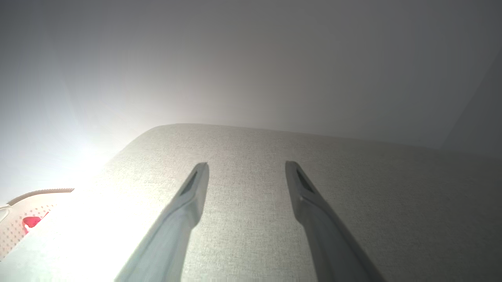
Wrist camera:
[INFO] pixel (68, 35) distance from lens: 54.5 centimeters.
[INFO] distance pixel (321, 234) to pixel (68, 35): 81.1 centimeters.
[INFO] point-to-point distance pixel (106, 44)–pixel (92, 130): 33.2 centimeters.
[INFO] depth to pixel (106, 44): 55.9 centimeters.
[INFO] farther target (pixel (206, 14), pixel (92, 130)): Pixel (92, 130).
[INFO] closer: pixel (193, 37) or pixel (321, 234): Pixel (321, 234).
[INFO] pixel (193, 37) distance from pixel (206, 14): 7.0 centimeters.
